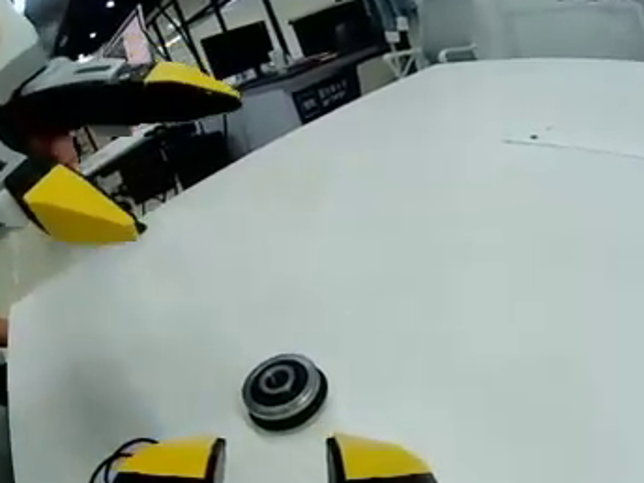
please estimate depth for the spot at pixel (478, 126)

491 mm.

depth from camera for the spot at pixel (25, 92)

159 mm.

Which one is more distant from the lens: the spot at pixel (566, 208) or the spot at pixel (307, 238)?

The spot at pixel (307, 238).

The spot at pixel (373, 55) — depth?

2259 mm.

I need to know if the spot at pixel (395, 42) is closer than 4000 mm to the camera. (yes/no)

Yes.

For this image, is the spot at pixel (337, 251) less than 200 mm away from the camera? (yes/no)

No.

